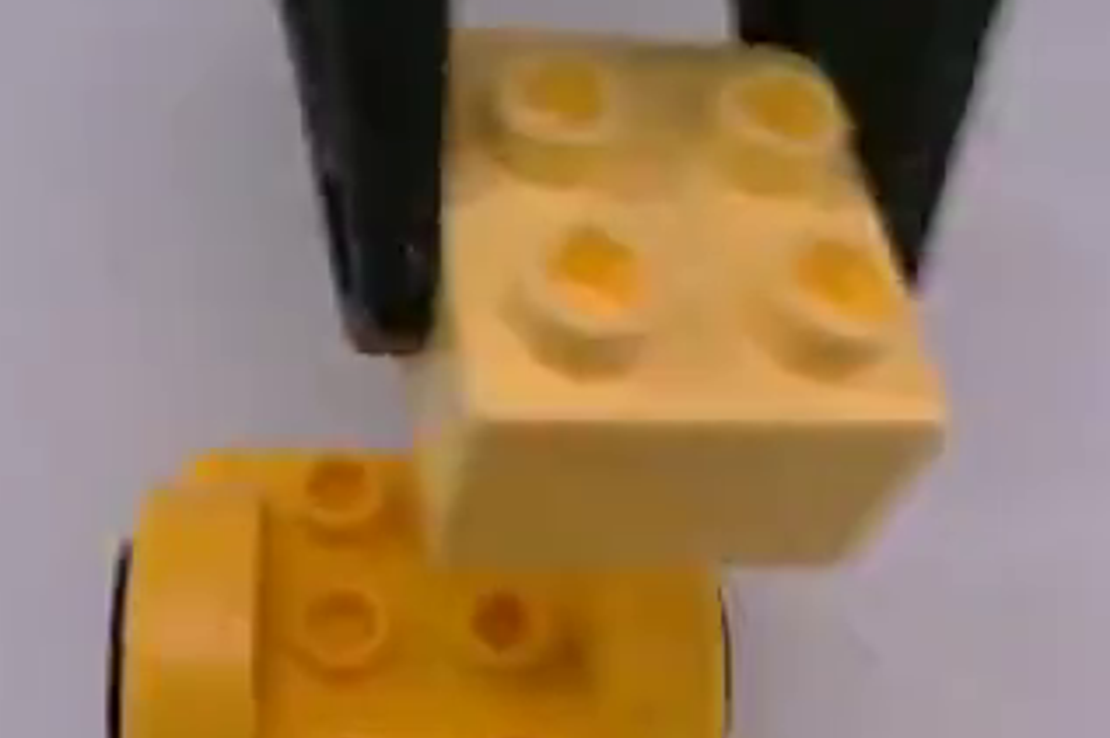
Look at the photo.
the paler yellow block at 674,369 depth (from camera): 3 inches
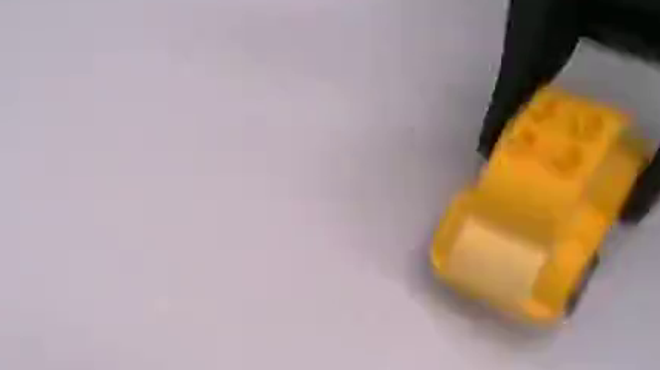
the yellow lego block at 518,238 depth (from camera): 8 inches
